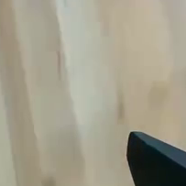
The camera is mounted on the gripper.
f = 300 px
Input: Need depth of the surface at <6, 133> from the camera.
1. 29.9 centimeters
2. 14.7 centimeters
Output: 1. 29.9 centimeters
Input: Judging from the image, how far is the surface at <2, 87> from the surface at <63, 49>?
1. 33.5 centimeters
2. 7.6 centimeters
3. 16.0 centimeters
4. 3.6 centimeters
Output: 2. 7.6 centimeters
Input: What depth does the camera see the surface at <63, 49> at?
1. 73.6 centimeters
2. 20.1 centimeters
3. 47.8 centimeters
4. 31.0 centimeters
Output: 4. 31.0 centimeters
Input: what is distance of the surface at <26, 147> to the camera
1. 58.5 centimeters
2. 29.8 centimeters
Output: 2. 29.8 centimeters
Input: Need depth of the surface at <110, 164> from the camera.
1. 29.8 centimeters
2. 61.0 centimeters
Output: 1. 29.8 centimeters
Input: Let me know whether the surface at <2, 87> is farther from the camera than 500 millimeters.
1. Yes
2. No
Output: 2. No
